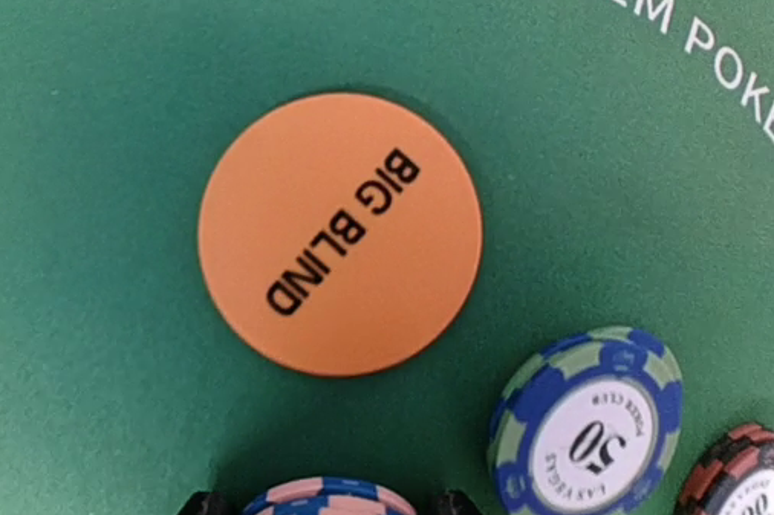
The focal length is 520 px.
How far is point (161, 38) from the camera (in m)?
0.09
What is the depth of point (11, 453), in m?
0.09
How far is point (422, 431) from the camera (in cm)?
9.3
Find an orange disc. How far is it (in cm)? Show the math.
Position in the image: (340, 216)
Endpoints: (240, 335), (439, 136)
Apparent span = √((439 - 240)² + (335 - 136)²) = 281 px
Real span ≈ 4.9 cm
Depth = focal length × real span / apparent span = 520 × 4.9 / 281 = 9.1 cm
